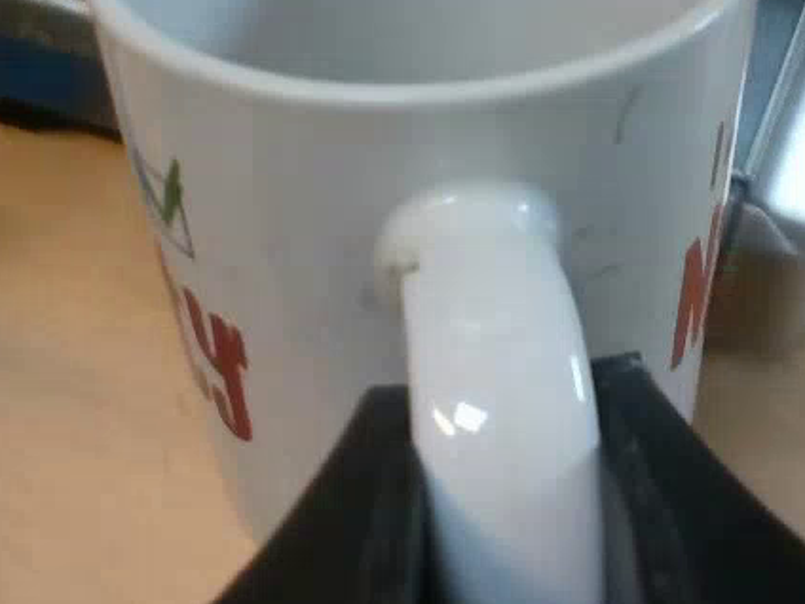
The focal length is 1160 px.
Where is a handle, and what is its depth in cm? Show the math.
Location: (505, 430)
Edges: (413, 430), (593, 392)
Apparent size = √((593 − 413)² + (430 − 392)²) = 184 px
Real size ≈ 1.6 cm
Distance from the camera = focal length × real size ÷ apparent size = 1160 × 1.6 ÷ 184 = 10.1 cm
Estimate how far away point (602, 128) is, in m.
0.122
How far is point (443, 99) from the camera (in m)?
0.111
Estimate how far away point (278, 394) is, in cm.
13.9
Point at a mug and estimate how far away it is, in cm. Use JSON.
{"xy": [424, 37], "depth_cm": 17.7}
